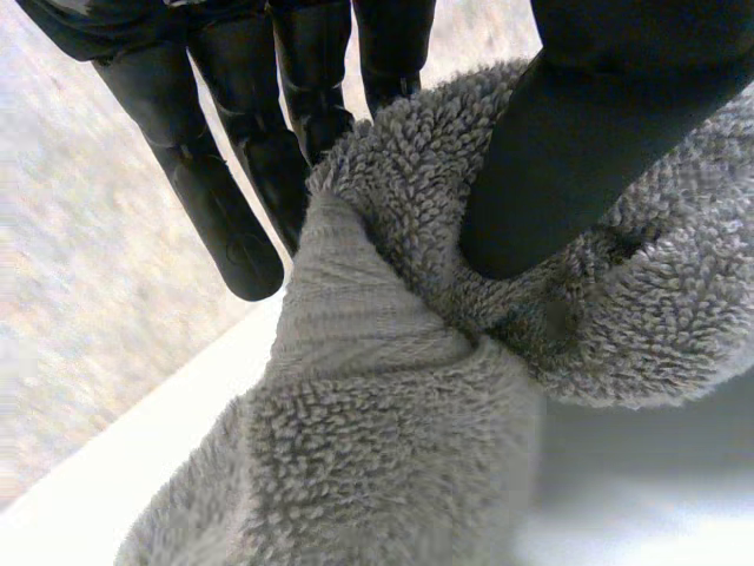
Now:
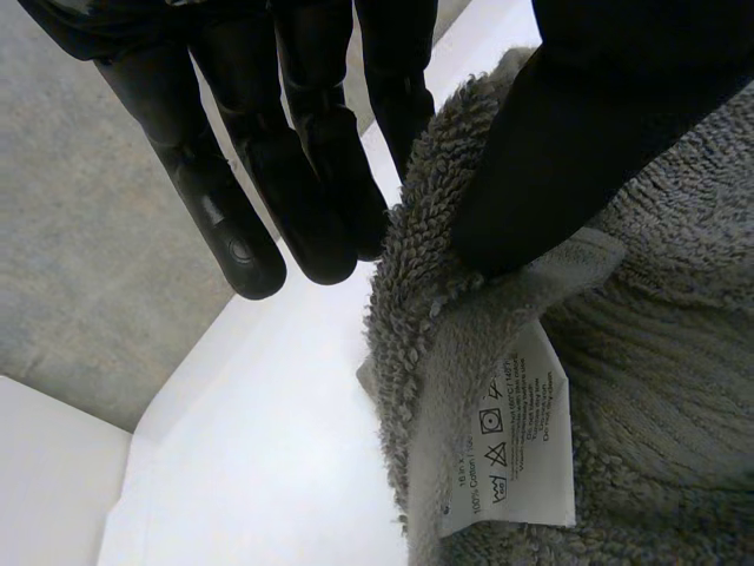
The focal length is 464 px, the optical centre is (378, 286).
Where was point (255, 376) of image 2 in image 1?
out of view
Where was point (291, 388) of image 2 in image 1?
out of view
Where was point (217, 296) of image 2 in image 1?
[78, 434]
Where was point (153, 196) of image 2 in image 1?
[33, 311]
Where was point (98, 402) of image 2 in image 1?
out of view
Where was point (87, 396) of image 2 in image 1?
out of view
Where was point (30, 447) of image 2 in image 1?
out of view
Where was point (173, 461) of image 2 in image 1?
out of view
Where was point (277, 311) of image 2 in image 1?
[133, 492]
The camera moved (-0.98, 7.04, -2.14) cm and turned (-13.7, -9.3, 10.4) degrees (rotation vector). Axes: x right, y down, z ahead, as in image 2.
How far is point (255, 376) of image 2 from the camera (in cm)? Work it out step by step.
In image 1: out of view, so can't triangulate
Depth by eye ~ 37.8 cm
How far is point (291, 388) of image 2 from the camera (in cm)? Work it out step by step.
In image 1: out of view, so can't triangulate
Depth by eye ~ 31.7 cm
